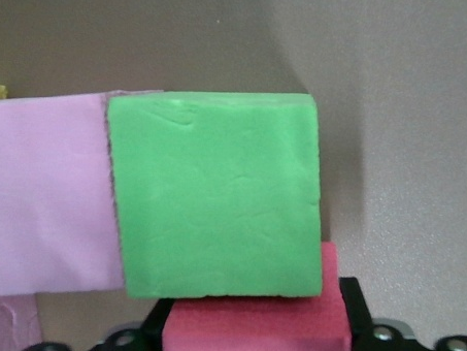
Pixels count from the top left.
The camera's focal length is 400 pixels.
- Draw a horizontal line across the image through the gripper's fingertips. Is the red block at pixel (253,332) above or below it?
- below
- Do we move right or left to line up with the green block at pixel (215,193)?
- left
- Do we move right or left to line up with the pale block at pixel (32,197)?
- left
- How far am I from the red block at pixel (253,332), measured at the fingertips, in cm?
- 4.3 cm
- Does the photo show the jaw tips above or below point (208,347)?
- above
